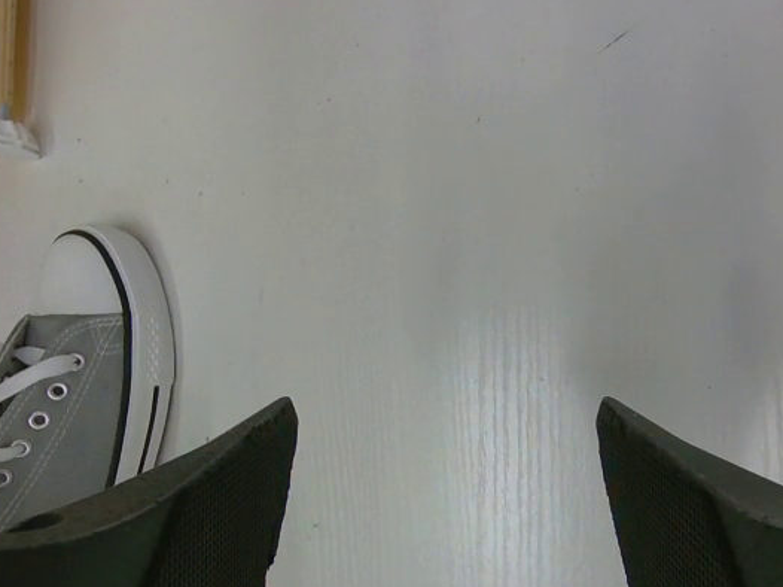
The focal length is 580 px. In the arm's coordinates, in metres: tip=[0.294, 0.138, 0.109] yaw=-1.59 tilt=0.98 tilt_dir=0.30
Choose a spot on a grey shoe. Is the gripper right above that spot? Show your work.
Grey shoe: at (75, 389)
Where the gripper would land: (549, 390)
Gap right in the image ≈ -0.249 m
Gap up in the image ≈ -0.002 m
Image right, in the arm's axes = (cos(yaw), sin(yaw)) = (cos(-1.59), sin(-1.59)) = (-0.019, -1.000)
Image up, in the arm's axes = (-sin(yaw), cos(yaw)) = (1.000, -0.019)
Move = gap right * image right + gap up * image up = -0.249 * (-0.019, -1.000) + (-0.002) * (1.000, -0.019) = (0.003, 0.249) m
New position = tip + move = (0.294, 0.138) + (0.003, 0.249) = (0.297, 0.387) m
Length of the move = sqrt(0.003^2 + 0.249^2) = 0.249 m
Lined up (within 0.02 m)? 0.249 >= 0.02, so no
